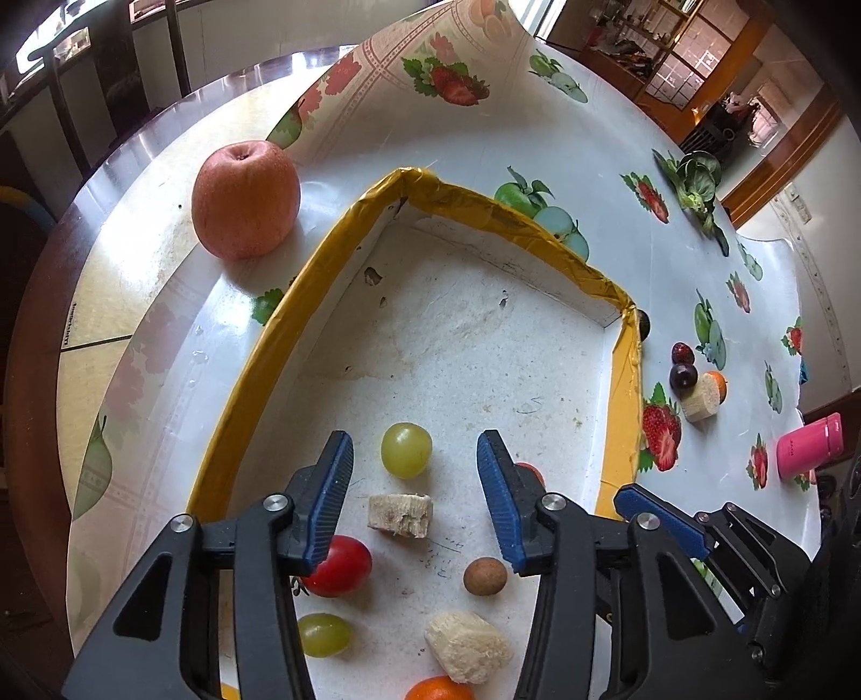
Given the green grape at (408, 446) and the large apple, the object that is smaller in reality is the green grape.
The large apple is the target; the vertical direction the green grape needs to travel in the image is up.
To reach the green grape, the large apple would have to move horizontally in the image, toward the right.
